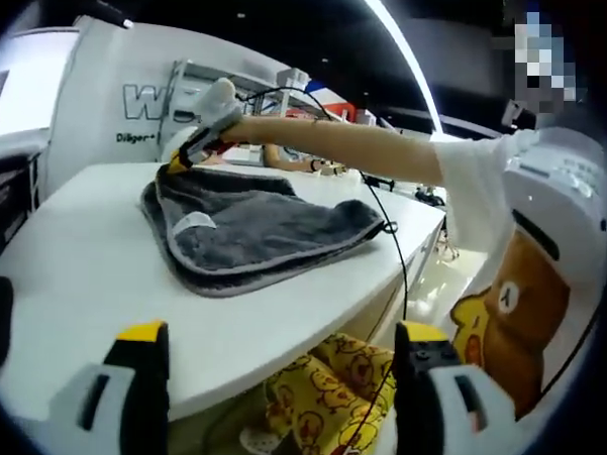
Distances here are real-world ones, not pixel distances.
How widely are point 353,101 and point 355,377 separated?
623.3 centimetres

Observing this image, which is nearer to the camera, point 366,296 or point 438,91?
point 366,296

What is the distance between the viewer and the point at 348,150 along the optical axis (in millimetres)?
313

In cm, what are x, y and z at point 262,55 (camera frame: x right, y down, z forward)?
(-68.0, -304.2, 280.5)

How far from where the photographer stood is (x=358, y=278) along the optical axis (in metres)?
0.244

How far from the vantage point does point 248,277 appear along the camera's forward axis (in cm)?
18.7

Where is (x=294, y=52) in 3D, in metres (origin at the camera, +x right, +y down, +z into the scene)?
(-0.113, -3.214, 2.939)

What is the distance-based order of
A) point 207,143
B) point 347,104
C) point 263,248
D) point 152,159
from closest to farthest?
point 263,248 → point 207,143 → point 152,159 → point 347,104

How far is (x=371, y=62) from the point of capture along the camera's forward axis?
3.070 metres

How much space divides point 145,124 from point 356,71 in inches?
161.20

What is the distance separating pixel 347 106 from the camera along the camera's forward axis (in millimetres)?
5342

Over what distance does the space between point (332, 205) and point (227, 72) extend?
8.594ft

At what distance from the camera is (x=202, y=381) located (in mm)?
86

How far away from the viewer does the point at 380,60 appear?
9.561ft

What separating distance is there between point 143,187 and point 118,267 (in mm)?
389

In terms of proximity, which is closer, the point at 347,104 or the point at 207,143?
the point at 207,143

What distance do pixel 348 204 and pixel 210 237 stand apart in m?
0.263

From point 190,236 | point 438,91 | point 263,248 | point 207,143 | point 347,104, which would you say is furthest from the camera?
point 347,104

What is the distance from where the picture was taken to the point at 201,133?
313mm

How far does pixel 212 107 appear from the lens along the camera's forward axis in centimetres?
26.7

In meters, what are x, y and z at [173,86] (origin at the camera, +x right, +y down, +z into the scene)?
(-1.716, -1.918, 1.985)

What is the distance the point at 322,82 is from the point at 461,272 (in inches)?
188.58

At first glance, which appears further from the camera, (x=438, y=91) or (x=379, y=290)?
(x=438, y=91)
